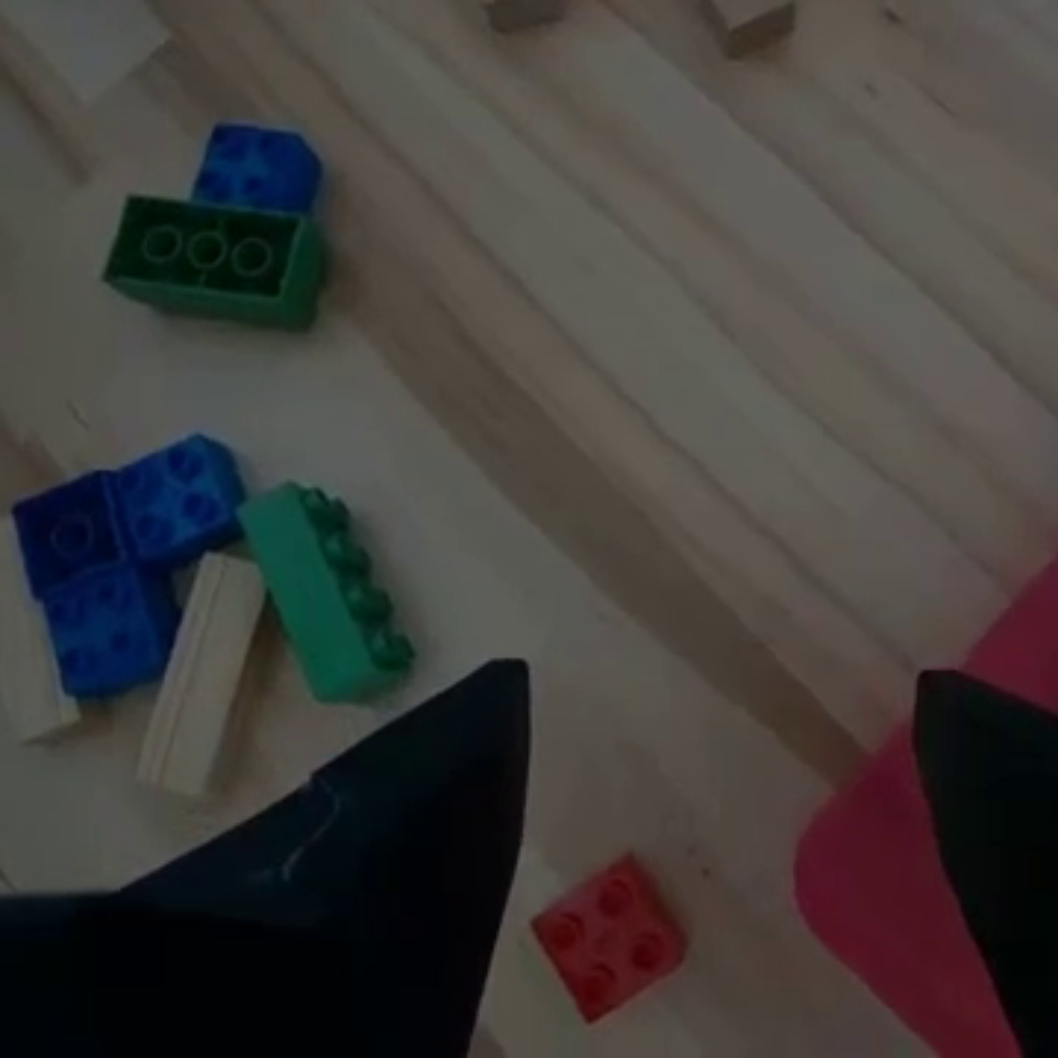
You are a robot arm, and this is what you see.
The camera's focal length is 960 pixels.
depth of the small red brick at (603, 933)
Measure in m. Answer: 0.263 m or so.
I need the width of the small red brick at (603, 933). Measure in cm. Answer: 3.5 cm or so.
